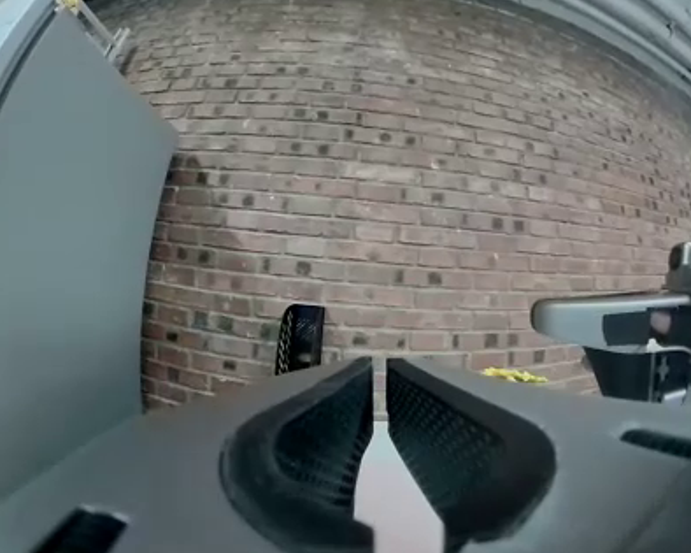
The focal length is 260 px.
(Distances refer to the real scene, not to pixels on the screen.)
Between the point at (279,251) and the point at (549,227), the distance is 85 centimetres.
The picture puts the point at (279,251) at a depth of 72 centimetres.
The point at (549,227) appears at a camera distance of 71 centimetres.
